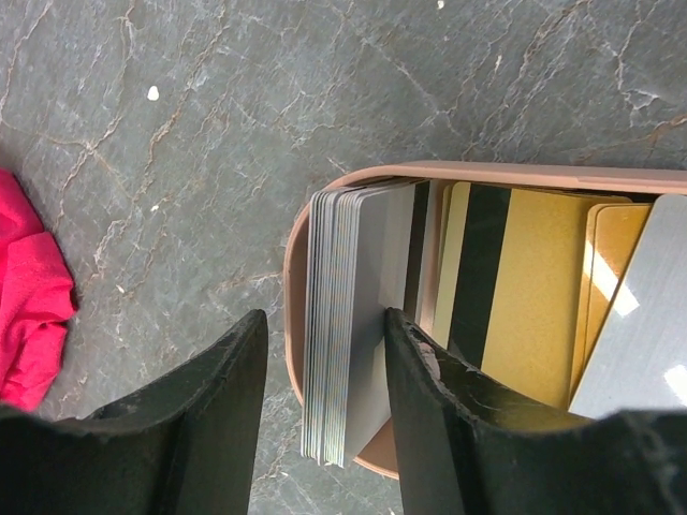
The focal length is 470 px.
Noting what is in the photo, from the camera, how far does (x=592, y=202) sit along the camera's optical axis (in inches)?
5.10

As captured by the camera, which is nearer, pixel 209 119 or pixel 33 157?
pixel 209 119

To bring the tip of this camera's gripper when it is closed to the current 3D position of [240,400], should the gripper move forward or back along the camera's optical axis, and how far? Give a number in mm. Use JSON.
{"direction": "back", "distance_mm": 50}

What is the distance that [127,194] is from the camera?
23.9 centimetres

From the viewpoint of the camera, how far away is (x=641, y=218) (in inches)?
4.84

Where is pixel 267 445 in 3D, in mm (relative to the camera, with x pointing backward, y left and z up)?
(-238, 39, -97)

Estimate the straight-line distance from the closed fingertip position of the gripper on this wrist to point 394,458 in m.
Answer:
0.06

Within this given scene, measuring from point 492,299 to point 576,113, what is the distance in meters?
0.06

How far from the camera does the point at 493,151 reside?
0.16 m

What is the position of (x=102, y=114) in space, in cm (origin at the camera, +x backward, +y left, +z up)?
(-23.3, 12.3, 7.3)

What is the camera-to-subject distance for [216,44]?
0.19m

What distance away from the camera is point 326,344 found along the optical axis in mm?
132

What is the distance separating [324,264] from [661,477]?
0.10m

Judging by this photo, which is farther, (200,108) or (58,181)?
(58,181)

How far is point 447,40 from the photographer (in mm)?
154

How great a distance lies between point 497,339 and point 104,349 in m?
0.24

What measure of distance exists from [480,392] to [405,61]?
12.2 centimetres

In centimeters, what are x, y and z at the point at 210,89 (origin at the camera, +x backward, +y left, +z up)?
(-20.0, 5.8, 7.3)

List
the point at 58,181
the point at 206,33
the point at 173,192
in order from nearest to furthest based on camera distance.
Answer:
the point at 206,33, the point at 173,192, the point at 58,181

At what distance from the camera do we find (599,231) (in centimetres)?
12.8

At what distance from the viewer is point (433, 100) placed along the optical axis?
6.35 inches

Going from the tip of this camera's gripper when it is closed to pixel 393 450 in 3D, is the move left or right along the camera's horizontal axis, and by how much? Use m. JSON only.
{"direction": "right", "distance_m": 0.023}

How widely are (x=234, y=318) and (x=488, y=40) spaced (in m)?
0.16

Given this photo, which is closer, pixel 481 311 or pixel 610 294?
pixel 610 294

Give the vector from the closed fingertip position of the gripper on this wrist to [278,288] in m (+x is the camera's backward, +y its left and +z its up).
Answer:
(-0.061, 0.023, 0.005)

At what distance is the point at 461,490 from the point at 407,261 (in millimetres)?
95

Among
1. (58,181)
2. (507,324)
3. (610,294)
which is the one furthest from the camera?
(58,181)
